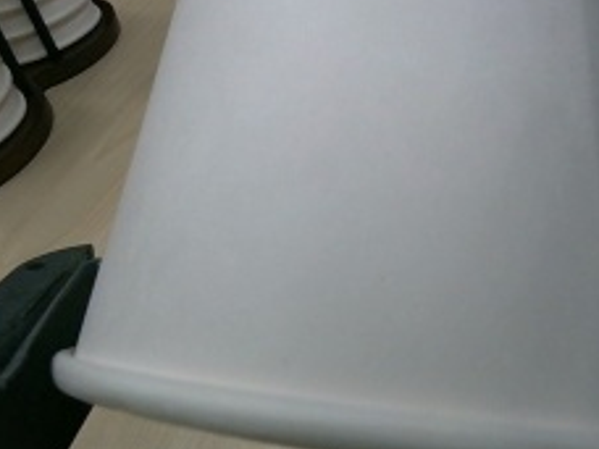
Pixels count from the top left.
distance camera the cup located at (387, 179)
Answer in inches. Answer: 2.4 inches
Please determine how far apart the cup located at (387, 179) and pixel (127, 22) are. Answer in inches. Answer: 14.0 inches
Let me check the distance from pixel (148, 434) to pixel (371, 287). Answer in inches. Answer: 5.6 inches
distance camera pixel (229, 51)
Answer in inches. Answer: 2.8 inches
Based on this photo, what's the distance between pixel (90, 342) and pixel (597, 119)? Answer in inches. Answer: 2.6 inches
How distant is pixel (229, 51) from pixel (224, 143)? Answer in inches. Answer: 0.5 inches
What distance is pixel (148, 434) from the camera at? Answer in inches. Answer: 6.9 inches
